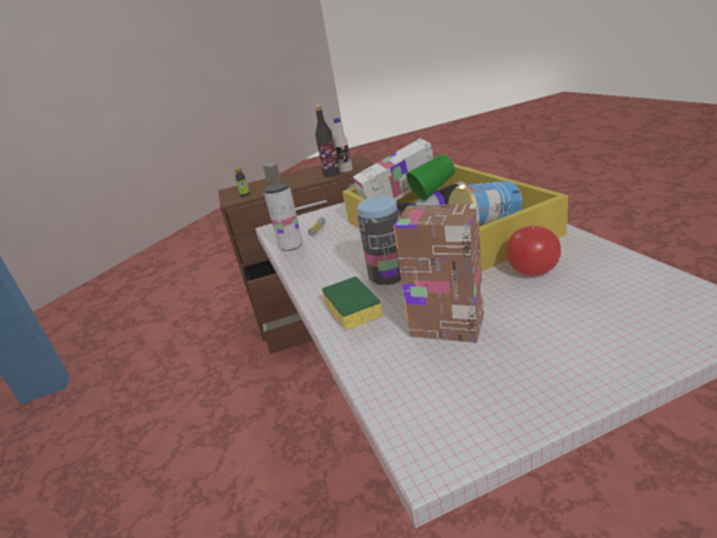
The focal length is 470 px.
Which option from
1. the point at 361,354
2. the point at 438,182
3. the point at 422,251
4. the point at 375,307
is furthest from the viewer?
the point at 438,182

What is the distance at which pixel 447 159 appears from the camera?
37.62 inches

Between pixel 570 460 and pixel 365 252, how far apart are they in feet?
3.629

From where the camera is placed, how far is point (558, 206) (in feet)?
2.674

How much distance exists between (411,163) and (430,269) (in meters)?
0.465

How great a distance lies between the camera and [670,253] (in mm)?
2369

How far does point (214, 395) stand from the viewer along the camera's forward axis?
199.9cm

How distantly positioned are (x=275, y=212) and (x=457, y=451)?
61.8 cm

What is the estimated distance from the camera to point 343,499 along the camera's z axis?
145.9 cm

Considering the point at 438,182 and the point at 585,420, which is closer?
the point at 585,420

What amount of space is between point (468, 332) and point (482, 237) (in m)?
0.200

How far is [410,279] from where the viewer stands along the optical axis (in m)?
0.614

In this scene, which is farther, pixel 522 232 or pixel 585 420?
pixel 522 232

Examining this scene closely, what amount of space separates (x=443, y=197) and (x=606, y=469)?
3.334 ft

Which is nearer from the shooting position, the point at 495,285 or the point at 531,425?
the point at 531,425

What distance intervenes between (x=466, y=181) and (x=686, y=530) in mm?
1070

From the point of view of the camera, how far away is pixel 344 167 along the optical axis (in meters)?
2.120

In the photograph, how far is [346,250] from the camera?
0.948 meters

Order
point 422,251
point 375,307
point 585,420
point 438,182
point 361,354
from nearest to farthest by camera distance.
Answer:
point 585,420 → point 422,251 → point 361,354 → point 375,307 → point 438,182

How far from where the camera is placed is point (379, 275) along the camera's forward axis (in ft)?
2.578

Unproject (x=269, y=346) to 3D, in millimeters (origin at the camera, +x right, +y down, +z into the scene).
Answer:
(-405, 354, 2147)

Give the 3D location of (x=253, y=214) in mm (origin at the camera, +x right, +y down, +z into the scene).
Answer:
(-446, -231, 2010)

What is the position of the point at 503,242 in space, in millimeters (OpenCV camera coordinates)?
(241, -44, 786)
